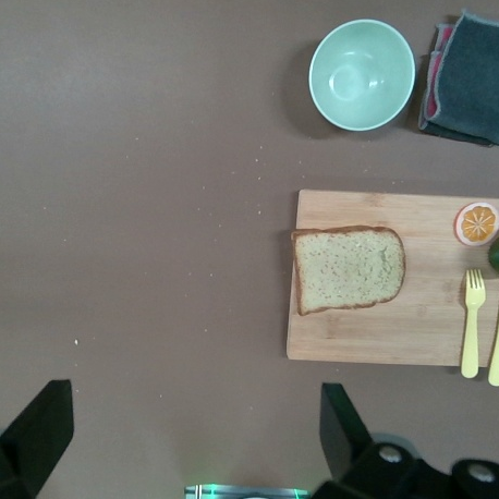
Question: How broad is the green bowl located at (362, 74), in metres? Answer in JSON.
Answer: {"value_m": 0.119}

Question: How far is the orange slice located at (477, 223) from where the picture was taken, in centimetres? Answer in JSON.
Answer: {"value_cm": 54.2}

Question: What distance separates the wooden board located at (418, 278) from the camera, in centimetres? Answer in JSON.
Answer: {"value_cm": 56.3}

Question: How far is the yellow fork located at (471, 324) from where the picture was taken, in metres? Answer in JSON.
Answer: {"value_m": 0.570}

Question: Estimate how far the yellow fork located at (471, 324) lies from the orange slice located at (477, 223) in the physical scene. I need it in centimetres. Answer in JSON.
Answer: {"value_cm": 13.9}

